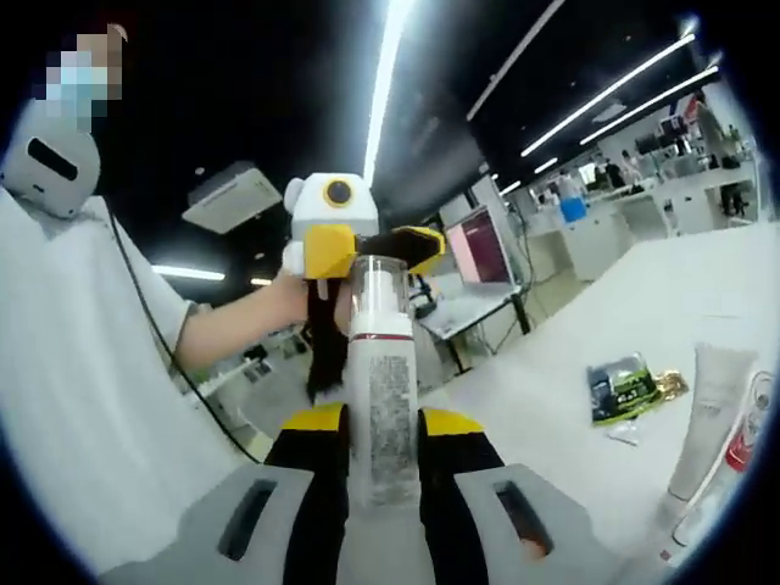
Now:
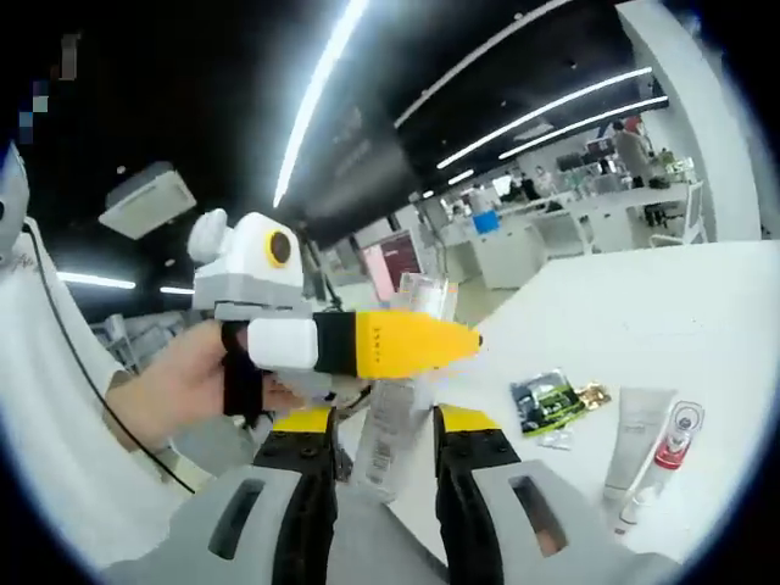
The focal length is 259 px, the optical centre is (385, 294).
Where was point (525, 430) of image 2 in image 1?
[596, 419]
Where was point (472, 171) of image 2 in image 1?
[556, 158]
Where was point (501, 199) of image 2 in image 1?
[588, 187]
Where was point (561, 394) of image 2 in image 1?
[638, 380]
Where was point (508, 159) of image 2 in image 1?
[590, 144]
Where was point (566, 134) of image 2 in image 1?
[640, 114]
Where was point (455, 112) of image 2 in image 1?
[528, 97]
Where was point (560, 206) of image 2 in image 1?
[641, 189]
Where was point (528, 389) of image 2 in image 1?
[605, 374]
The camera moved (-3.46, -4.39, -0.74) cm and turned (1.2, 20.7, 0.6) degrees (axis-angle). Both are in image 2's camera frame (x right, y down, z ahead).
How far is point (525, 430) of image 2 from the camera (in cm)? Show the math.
Match in image 1: (596, 419)
Lens distortion: too large to triangulate
Depth ~ 34.5 cm
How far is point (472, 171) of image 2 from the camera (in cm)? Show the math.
Match in image 1: (556, 158)
Lens distortion: too large to triangulate
Depth ~ 484.4 cm
